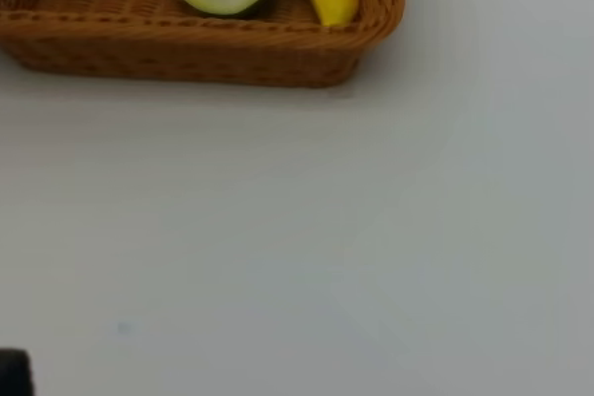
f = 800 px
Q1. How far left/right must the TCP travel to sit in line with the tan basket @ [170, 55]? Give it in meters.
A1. 0.105 meters to the left.

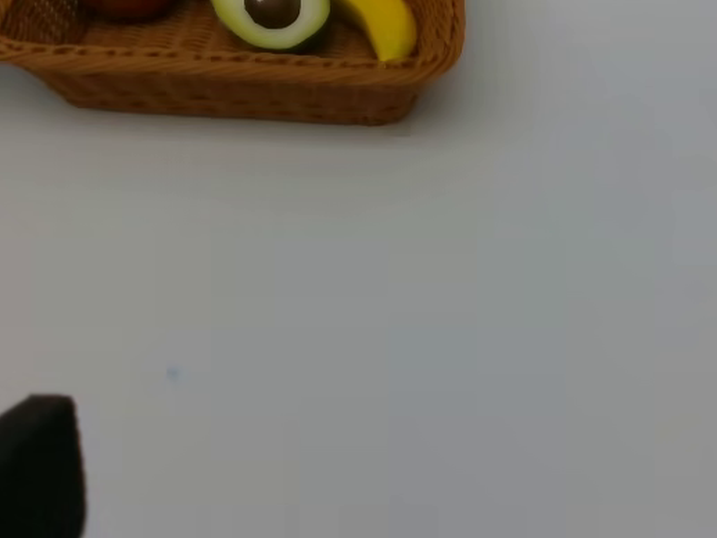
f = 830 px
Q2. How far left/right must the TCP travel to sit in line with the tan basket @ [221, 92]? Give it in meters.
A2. 0.105 meters to the left.

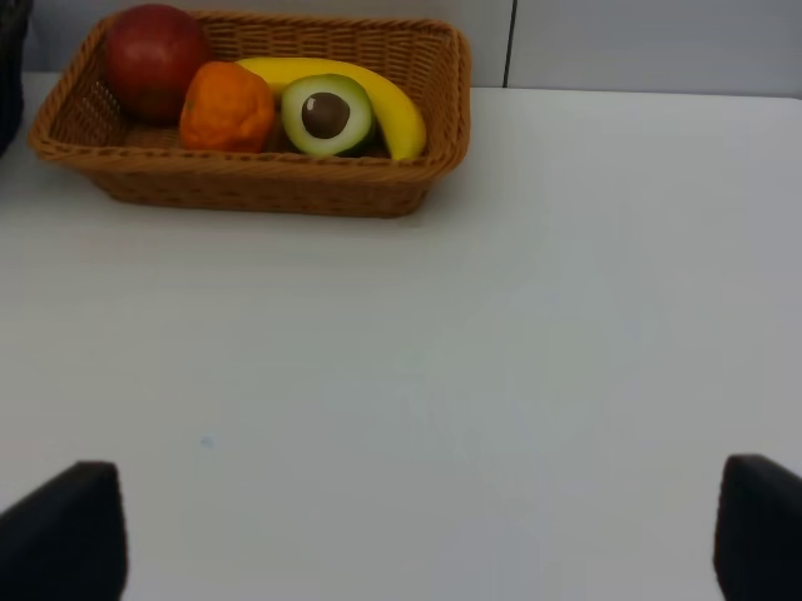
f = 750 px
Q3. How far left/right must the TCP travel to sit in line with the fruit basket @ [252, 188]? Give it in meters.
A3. 0.104 meters to the left.

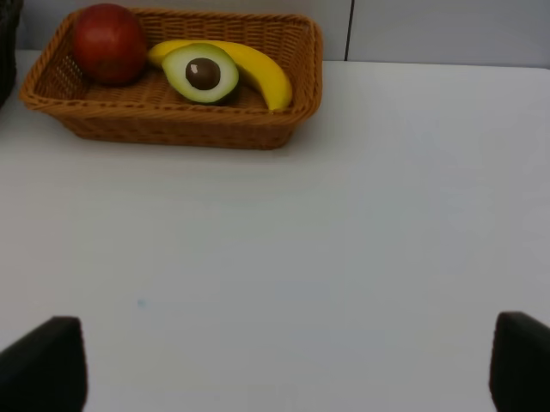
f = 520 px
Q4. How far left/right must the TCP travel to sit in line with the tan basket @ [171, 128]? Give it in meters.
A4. 0.105 meters to the left.

